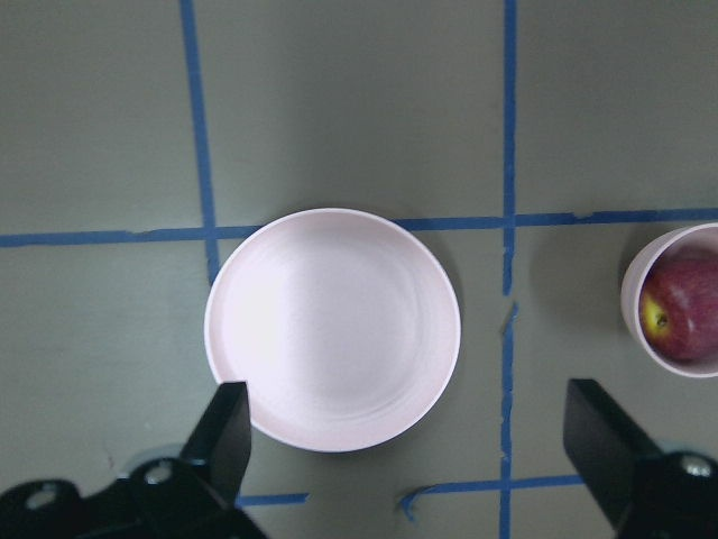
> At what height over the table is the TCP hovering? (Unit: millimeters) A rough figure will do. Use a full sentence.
The tool tip's height over the table is 271mm.
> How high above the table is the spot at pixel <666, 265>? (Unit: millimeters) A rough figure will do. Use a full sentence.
The spot at pixel <666, 265> is 37mm above the table.
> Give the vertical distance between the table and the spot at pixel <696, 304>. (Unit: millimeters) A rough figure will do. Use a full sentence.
Relative to the table, the height of the spot at pixel <696, 304> is 67mm.
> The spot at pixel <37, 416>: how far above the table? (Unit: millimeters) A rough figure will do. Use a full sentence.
Relative to the table, the height of the spot at pixel <37, 416> is 0mm.
